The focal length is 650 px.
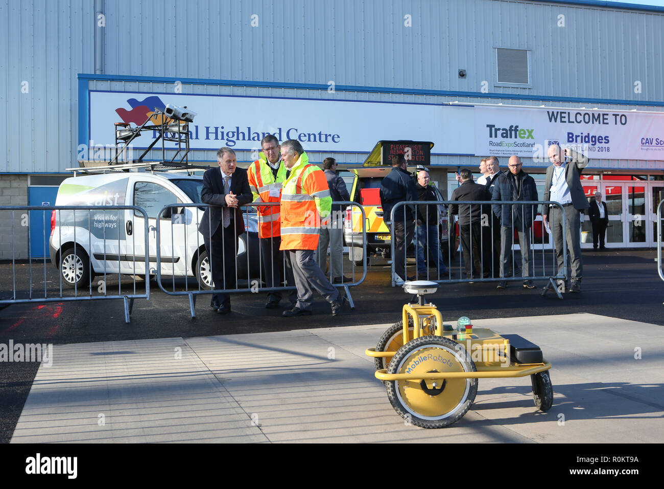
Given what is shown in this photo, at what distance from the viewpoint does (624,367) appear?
190 inches

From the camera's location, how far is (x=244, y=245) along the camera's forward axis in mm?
8898

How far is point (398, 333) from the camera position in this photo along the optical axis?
4.18 metres

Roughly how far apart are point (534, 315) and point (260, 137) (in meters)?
11.2

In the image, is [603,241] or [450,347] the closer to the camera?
[450,347]

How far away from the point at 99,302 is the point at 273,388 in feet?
17.8

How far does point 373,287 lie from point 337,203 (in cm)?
258

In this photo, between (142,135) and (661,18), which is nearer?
(142,135)

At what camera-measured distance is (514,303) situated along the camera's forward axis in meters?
8.27

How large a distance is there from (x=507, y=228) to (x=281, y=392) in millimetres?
6262

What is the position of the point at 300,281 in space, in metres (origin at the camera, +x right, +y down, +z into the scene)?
(-0.35, 0.41, 7.20)

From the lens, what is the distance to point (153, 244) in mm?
9383

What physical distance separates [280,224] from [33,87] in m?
15.1

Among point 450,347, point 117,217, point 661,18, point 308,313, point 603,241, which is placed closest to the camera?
point 450,347

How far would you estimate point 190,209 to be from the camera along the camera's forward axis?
30.7 feet

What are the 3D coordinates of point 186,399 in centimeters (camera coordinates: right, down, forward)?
(-92, 98, 413)

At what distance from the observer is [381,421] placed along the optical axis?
3688 millimetres

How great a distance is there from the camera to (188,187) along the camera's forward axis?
32.1ft

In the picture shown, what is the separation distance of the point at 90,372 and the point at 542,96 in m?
18.3

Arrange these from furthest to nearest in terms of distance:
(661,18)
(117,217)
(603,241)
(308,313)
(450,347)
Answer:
(661,18)
(603,241)
(117,217)
(308,313)
(450,347)

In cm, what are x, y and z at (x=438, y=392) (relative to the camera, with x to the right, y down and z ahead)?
(58, 80, 352)

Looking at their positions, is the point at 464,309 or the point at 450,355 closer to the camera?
the point at 450,355

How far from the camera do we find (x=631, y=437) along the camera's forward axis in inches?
132
